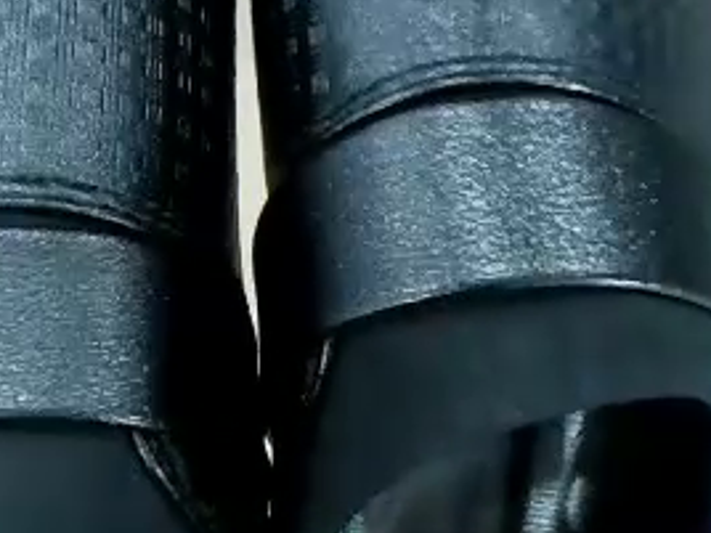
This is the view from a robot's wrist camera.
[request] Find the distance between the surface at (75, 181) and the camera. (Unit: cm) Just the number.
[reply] 11
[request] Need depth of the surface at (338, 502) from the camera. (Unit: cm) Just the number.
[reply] 11
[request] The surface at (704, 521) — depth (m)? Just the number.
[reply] 0.12
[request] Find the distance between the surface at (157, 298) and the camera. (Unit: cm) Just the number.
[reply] 11
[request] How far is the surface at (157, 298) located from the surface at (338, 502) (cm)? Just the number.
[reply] 3
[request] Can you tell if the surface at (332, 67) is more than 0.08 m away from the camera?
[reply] yes
